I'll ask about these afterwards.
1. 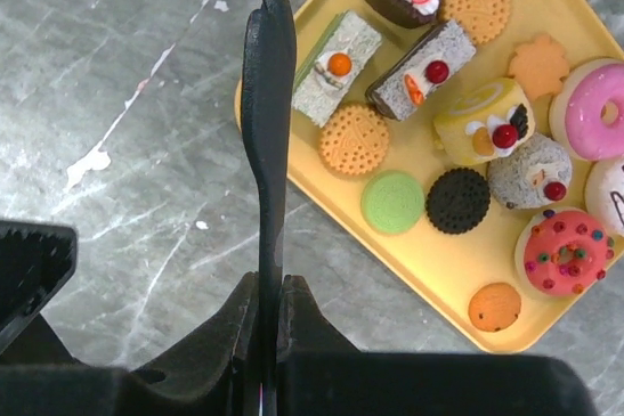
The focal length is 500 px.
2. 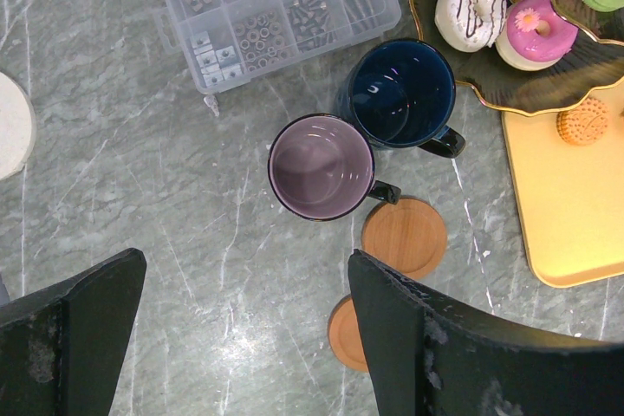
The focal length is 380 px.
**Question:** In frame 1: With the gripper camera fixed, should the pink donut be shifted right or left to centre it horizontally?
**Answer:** left

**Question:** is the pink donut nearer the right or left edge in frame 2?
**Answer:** right

